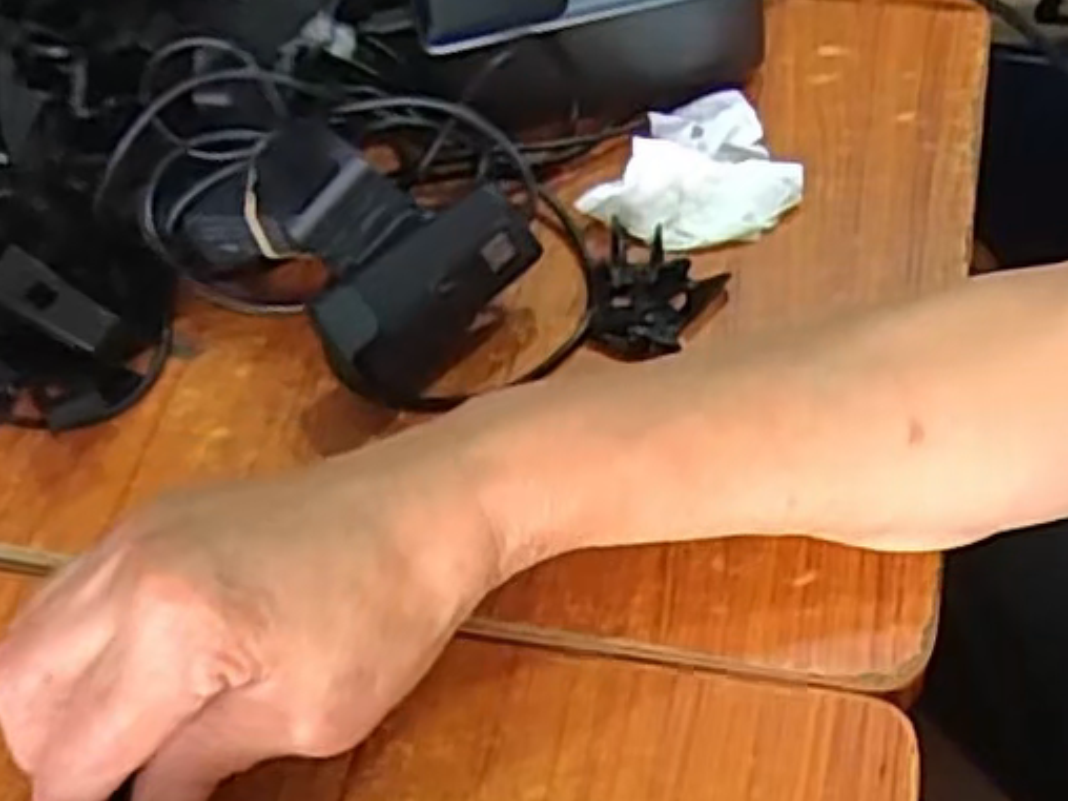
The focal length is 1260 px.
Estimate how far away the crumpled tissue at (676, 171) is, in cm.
46.2
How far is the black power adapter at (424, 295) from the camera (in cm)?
40.9
